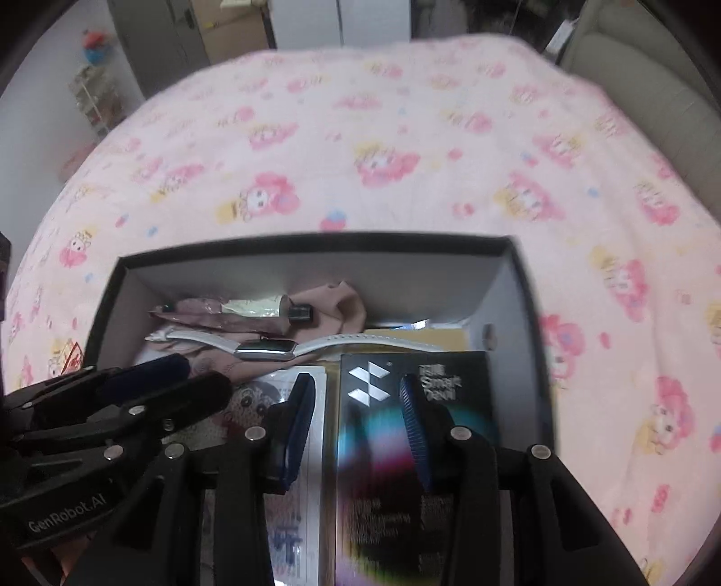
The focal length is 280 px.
How far is pixel (430, 422) from me, looking through this camera? Round it.
=> around 8 centimeters
How far is the white diamond logo seen at (370, 394) from me, looking through this camera? Round it.
=> around 17 centimeters
How far is pixel (513, 293) from me, looking through this camera? Round it.
=> around 15 centimeters
How far is pixel (407, 328) from me, looking through this camera? Round it.
=> around 23 centimeters
How far is pixel (285, 139) from me, looking through this camera? Round it.
=> around 36 centimeters
